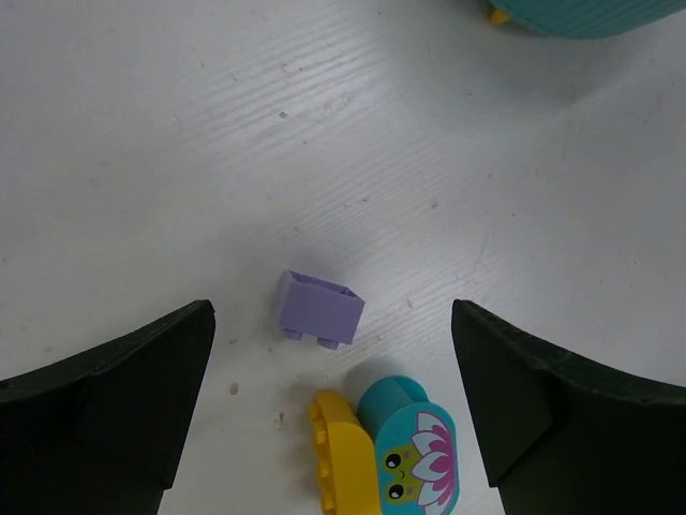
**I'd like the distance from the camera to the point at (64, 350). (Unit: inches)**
7.0 in.

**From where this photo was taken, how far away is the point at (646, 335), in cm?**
24.4 cm.

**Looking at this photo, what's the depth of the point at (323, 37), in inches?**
7.3 in.

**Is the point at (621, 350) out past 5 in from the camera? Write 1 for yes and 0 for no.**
1

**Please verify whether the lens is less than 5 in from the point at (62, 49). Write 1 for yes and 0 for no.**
0

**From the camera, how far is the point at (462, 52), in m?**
0.199 m.

